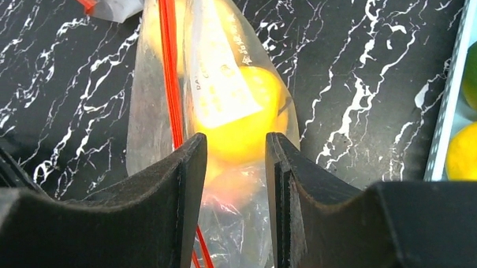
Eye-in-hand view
To hold on to the bright yellow fruit at 475,154 with a single half-width crop, which side should I cut away, left or right?
=> Left
If this photo were printed mirror-reversed across a two-page spread, which page would the bright yellow fruit at 475,154 be on, left or right?
=> Left
